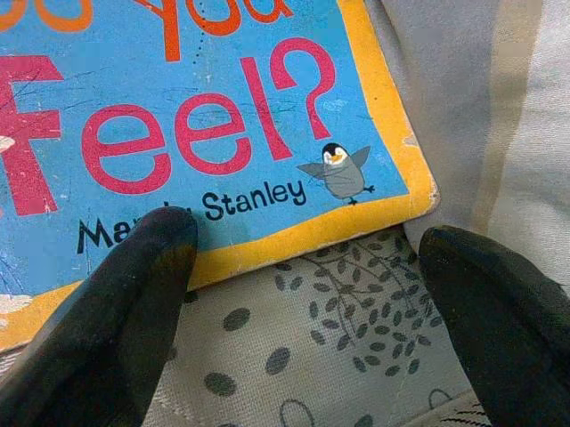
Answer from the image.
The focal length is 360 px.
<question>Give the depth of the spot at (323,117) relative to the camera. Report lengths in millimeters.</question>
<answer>128 millimeters.</answer>
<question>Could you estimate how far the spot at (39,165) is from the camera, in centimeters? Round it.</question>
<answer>10 centimeters.</answer>
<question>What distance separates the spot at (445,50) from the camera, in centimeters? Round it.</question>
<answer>12 centimeters.</answer>
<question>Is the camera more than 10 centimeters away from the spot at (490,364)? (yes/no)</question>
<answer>No.</answer>
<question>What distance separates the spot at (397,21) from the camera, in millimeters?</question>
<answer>132 millimeters.</answer>
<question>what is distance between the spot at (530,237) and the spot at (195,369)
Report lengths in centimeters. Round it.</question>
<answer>11 centimeters.</answer>
